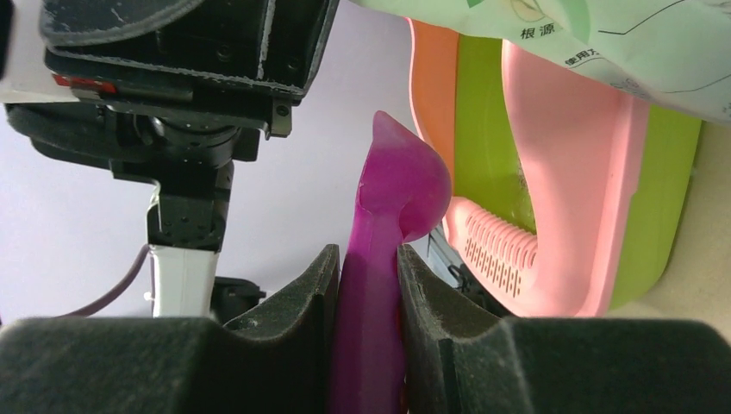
**Guess how far the spot at pixel (236, 141) is from the lens. Report lengths in inches. Use a full sentence.**
Relative to the camera, the spot at pixel (236, 141) sits at a depth of 10.4 inches.

**How far is the spot at pixel (665, 230) from where the picture was taken? Report lengths in inches. Use a full sentence.**
The spot at pixel (665, 230) appears at a camera distance of 10.2 inches.

**Range to the spot at pixel (554, 148)? Report lengths in inches. Use a full sentence.**
The depth at the spot at pixel (554, 148) is 8.8 inches.

**From this vantage point, how far off is the spot at pixel (19, 216)? Report lengths in inches. Use a full sentence.**
The picture puts the spot at pixel (19, 216) at a depth of 27.8 inches.

**Tell me the distance from the viewpoint to the spot at pixel (390, 335). Report lengths in inches. Use a full sentence.**
The spot at pixel (390, 335) has a depth from the camera of 4.2 inches.

**What distance separates the spot at pixel (566, 22) from the camera? Report lengths in inches. Use a full sentence.**
The camera is separated from the spot at pixel (566, 22) by 5.2 inches.

